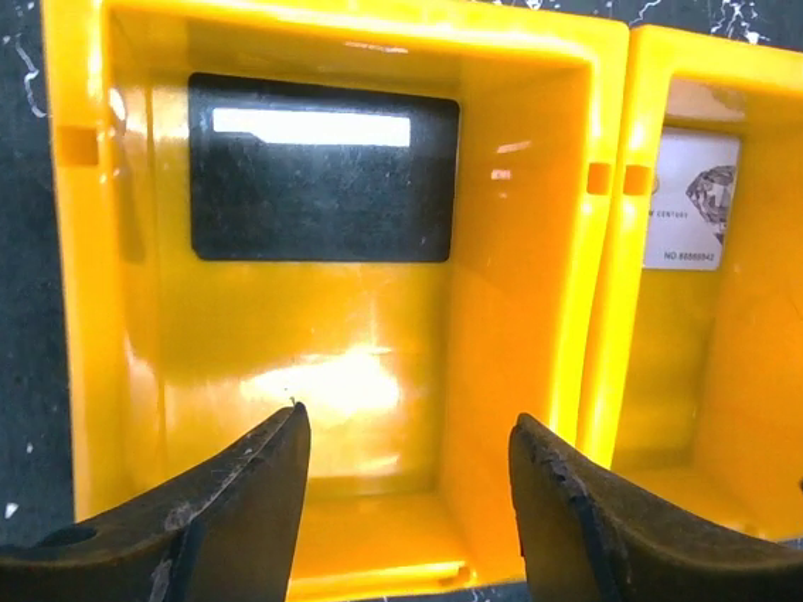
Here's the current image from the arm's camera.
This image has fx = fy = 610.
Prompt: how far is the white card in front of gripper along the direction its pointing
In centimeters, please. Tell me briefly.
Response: Around 12.7 cm to go.

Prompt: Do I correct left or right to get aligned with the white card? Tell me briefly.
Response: Hmm, right.

